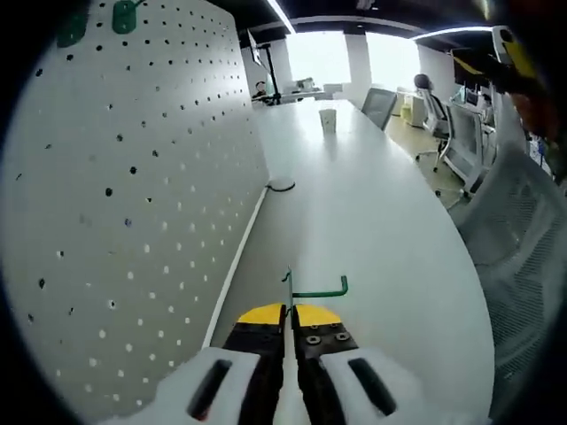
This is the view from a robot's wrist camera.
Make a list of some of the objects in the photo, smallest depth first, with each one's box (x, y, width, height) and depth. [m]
1. white paper cup: [319, 109, 18, 24], 0.621 m
2. gray mesh office chair: [361, 88, 36, 42], 0.709 m

